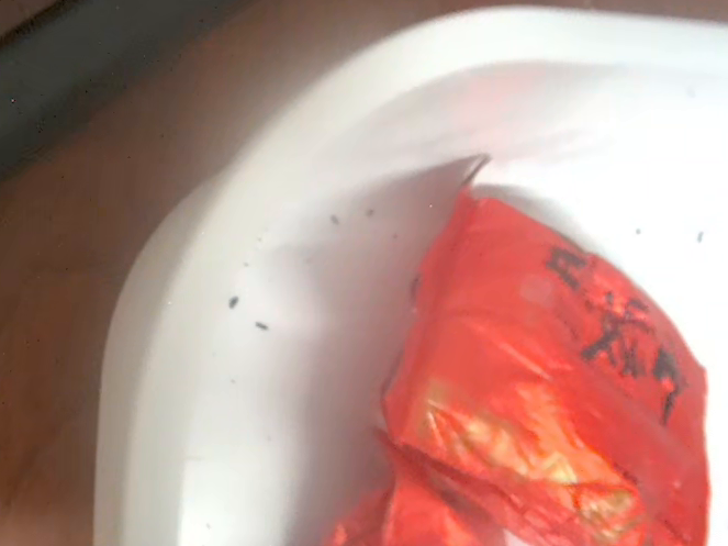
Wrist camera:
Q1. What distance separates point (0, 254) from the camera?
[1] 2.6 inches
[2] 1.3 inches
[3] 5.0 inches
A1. 3

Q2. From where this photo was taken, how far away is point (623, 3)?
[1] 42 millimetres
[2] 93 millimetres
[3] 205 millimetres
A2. 3

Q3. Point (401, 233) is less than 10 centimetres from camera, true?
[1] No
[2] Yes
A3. 1

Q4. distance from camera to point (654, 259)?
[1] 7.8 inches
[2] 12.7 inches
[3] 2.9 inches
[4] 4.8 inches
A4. 1

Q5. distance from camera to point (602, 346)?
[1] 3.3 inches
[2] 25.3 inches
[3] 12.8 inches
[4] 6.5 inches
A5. 4

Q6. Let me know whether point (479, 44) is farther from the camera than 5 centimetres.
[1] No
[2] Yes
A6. 2

